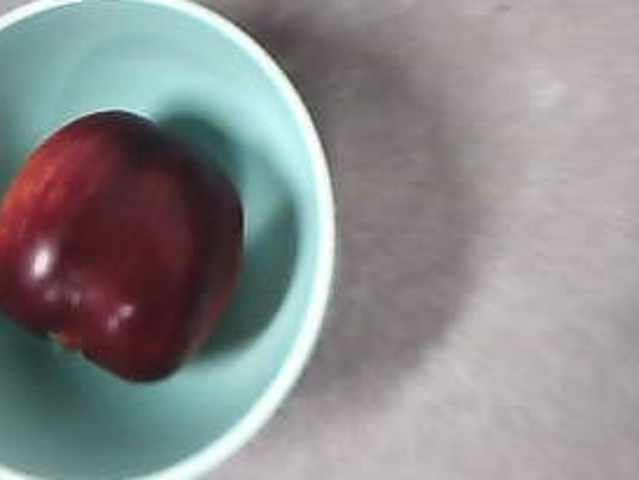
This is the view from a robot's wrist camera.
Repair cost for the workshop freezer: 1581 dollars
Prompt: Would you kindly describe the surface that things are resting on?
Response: A plain greyish surface

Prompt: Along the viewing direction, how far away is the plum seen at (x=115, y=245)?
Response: 25 cm or so.

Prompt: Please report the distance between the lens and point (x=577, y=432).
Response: I'd say 26 cm.

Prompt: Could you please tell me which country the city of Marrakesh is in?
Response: Marrakesh is in Morocco.

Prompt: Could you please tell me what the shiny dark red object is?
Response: It looks like a red apple.

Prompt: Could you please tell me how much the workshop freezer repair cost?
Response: The workshop freezer repair cost 1581 dollars.

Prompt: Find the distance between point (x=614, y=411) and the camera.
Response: 26 cm from the camera.

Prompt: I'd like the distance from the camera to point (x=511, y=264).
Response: Estimated at 27 cm.

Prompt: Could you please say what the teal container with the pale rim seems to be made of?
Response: It seems to be made of a smooth, hard material such as plastic or ceramic.

